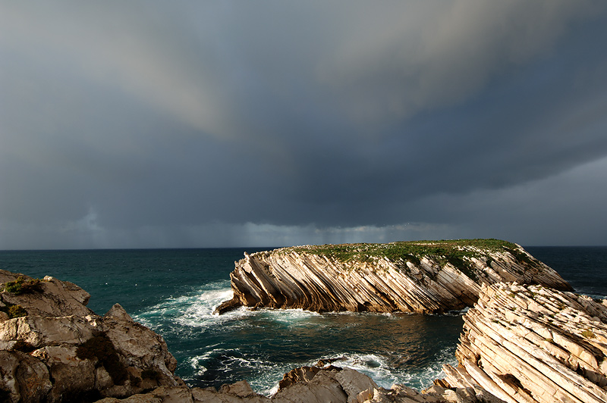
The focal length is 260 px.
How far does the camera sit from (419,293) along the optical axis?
38.7m

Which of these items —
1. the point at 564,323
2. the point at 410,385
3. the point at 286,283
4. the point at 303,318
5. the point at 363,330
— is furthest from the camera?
the point at 286,283

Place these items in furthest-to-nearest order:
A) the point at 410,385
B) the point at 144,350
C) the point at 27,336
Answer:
the point at 410,385 > the point at 144,350 > the point at 27,336

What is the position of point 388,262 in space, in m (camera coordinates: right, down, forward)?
(13.85, 10.00, 42.16)

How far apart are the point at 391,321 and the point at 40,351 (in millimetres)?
35205

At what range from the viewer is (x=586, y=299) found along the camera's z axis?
2134cm

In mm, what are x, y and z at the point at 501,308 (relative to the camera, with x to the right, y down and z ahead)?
(14975, 8103, 19438)

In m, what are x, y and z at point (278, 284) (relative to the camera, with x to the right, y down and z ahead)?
(-4.40, 14.84, 46.00)

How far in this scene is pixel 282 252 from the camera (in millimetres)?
50406

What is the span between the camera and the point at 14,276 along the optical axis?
14180 mm

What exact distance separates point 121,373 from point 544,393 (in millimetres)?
18780

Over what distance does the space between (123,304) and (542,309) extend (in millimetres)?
58802

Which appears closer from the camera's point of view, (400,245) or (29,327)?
(29,327)

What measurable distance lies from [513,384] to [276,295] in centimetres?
3665

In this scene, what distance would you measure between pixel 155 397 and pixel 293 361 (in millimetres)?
17671

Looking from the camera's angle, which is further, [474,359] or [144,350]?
[474,359]

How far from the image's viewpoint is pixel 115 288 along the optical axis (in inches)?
2441

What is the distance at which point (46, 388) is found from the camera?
26.8 feet

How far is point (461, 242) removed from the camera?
227 ft

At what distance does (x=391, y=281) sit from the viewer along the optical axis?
131ft

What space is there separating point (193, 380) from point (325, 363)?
1115 cm

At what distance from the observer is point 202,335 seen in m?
31.3

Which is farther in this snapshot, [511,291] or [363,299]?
[363,299]
